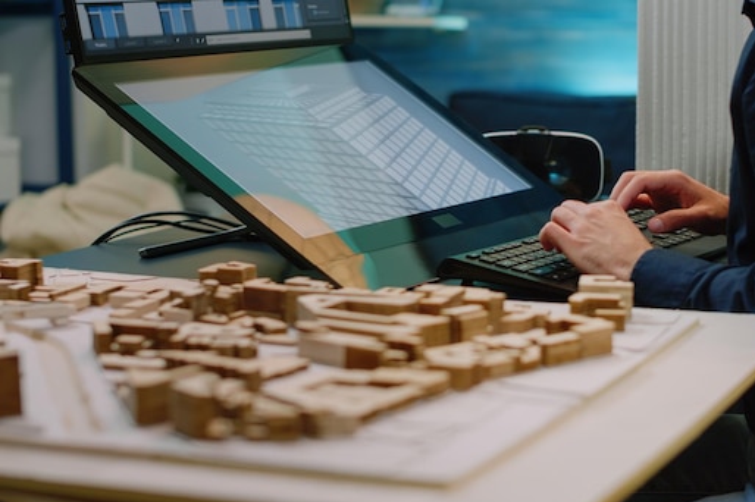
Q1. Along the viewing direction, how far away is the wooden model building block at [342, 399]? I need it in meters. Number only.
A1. 1.64

